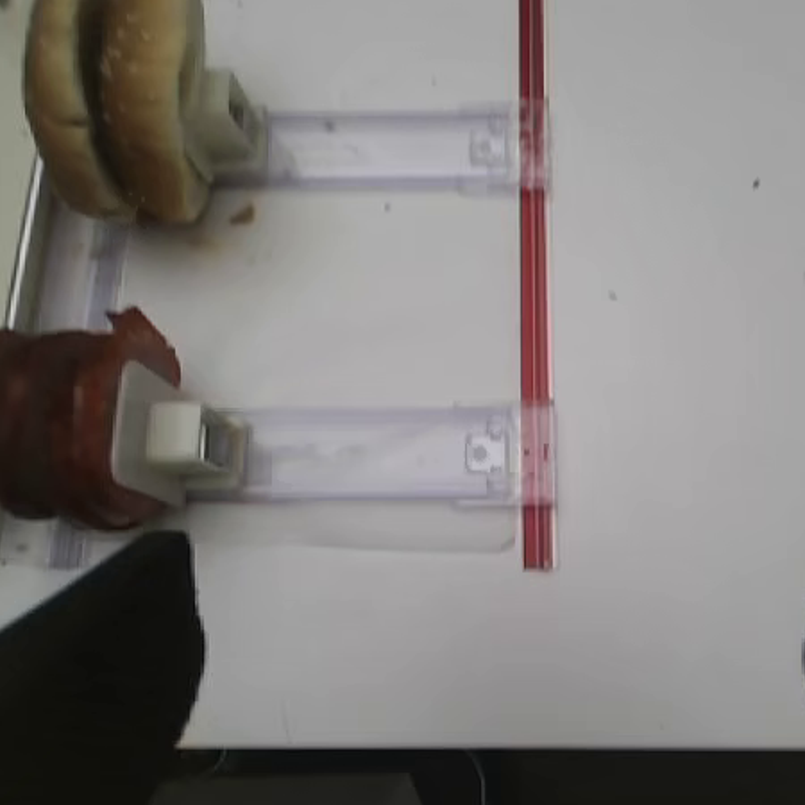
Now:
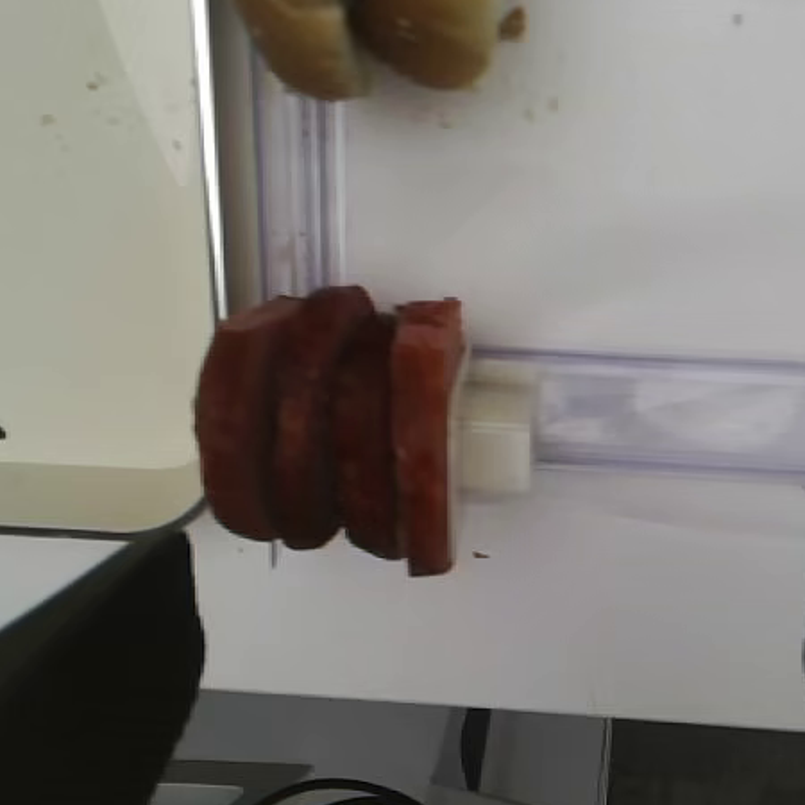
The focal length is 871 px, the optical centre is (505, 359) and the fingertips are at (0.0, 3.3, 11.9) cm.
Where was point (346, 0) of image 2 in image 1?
[90, 126]
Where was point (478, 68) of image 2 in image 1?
[175, 179]
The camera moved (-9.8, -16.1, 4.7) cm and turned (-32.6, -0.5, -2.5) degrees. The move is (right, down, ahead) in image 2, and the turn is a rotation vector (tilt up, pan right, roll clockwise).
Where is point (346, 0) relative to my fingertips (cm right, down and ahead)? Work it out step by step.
In image 1: (90, 126)
Lens distortion: small
Corrected for the turn = (90, 126) rotated by (32.6, 0.5, 2.5) degrees = (-52, -622)
Disparity in y = -622 − 0 = -622 px
Pixels from centre = -622 − 359 = -981 px
Depth = (focal length × move down − pixels from centre × move ahead) ÷ disparity = (871 × (-16.1) − (-981) × 4.7) ÷ (-622) = (-14023.1 − (-4610.7)) ÷ (-622) = -9412.4 ÷ (-622) = 15.1 cm
Right of the camera = (x − centre x) × depth ÷ focal length = (346 − 505) × 15.1 ÷ 871 = -2.8 cm
Down from the camera = (y − centre y) × depth ÷ focal length = (0 − 359) × 15.1 ÷ 871 = -6.2 cm
Offset = (right, down, depth) − fingertips = (-2.8, -6.2, 15.1) − (0.0, 3.3, 11.9) = (-2.8, -9.5, 3.2) cm
Between the fingers? no
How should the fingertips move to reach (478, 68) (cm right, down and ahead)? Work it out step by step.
In image 1: (175, 179)
Lens distortion: small
Corrected for the turn = (175, 179) rotated by (32.6, 0.5, 2.5) degrees = (87, -511)
Disparity in y = -511 − 68 = -579 px
Pixels from centre = -511 − 359 = -870 px
Depth = (focal length × move down − pixels from centre × move ahead) ÷ disparity = (871 × (-16.1) − (-870) × 4.7) ÷ (-579) = (-14023.1 − (-4089)) ÷ (-579) = -9934.1 ÷ (-579) = 17.2 cm
Right of the camera = (x − centre x) × depth ÷ focal length = (478 − 505) × 17.2 ÷ 871 = -0.5 cm
Down from the camera = (y − centre y) × depth ÷ focal length = (68 − 359) × 17.2 ÷ 871 = -5.7 cm
Offset = (right, down, depth) − fingertips = (-0.5, -5.7, 17.2) − (0.0, 3.3, 11.9) = (-0.5, -9.0, 5.3) cm
Between the fingers? no
